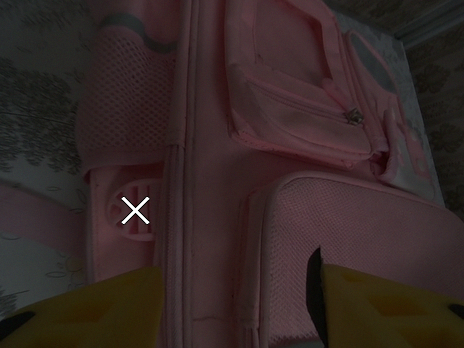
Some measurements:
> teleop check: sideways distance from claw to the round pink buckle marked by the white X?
left by 5.5 cm
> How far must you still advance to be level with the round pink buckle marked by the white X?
~5.8 cm
